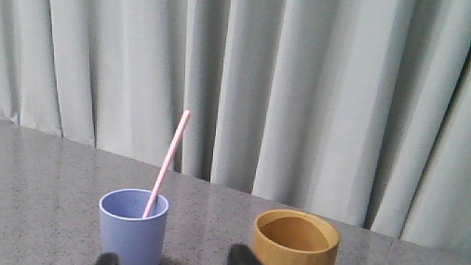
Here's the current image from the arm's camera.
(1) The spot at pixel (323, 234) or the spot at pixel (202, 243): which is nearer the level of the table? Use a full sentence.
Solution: Of the spot at pixel (323, 234) and the spot at pixel (202, 243), the spot at pixel (202, 243) is lower.
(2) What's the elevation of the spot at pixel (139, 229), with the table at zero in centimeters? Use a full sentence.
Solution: Measured up from the table, the spot at pixel (139, 229) is at 9.1 centimetres.
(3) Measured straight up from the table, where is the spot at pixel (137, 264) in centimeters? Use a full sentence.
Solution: Measured up from the table, the spot at pixel (137, 264) is at 4.4 centimetres.
